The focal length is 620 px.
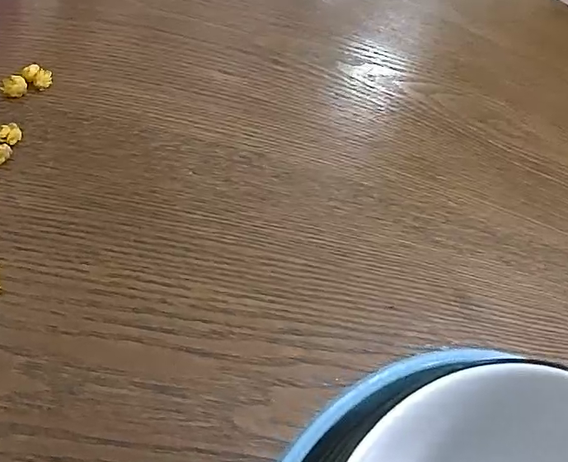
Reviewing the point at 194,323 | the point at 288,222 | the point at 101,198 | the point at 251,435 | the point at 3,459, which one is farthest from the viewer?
the point at 288,222

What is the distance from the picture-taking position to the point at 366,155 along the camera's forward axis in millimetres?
327

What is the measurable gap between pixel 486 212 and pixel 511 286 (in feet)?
0.164

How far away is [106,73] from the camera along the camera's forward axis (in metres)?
0.299

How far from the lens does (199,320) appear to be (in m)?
0.229

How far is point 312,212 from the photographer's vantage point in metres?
0.286

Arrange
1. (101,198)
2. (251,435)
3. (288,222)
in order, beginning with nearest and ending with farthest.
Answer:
(251,435), (101,198), (288,222)

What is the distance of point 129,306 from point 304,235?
88 millimetres

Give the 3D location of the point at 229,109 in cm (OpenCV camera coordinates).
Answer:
(-2.8, -6.3, 31.2)

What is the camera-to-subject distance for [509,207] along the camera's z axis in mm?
351

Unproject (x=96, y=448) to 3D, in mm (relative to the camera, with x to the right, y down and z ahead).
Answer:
(-62, 68, 186)

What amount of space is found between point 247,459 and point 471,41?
40.0cm

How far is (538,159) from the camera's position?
40.0 cm

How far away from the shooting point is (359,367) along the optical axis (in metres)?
0.241

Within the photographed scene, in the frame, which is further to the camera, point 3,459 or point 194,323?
point 194,323

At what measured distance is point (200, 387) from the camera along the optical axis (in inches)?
8.39

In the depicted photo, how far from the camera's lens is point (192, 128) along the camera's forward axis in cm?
29.3

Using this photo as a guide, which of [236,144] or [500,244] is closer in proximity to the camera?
[236,144]

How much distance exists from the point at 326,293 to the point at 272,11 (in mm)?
218

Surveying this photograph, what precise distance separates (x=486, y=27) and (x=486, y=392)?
1.458 feet

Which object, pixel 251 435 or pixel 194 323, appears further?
pixel 194 323

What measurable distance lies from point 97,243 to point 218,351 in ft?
0.211

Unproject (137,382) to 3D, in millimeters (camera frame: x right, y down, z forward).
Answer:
(-51, 51, 205)
